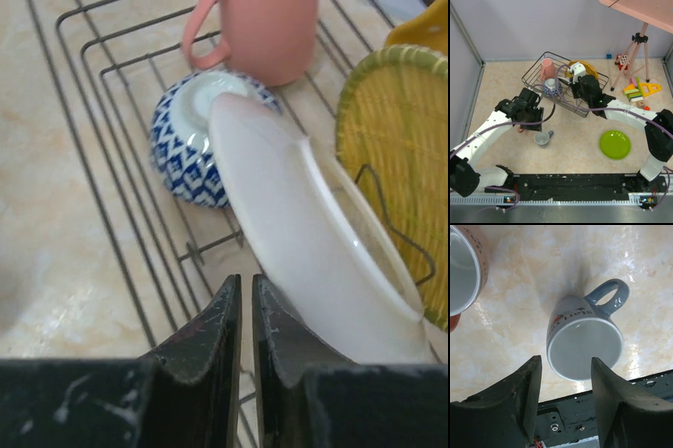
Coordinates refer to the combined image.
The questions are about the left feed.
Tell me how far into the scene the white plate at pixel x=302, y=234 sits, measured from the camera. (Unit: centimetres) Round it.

15 cm, roughly.

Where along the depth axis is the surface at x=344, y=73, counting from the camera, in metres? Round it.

It's roughly 0.38 m from the lens.

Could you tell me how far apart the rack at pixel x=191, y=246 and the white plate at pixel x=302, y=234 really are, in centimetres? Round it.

Roughly 19 cm in a straight line.

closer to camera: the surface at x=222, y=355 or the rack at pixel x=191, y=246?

The surface at x=222, y=355 is the nearer one.

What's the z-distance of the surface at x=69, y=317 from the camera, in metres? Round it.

That's 0.32 m.

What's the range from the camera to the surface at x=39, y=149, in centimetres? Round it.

Roughly 38 cm.

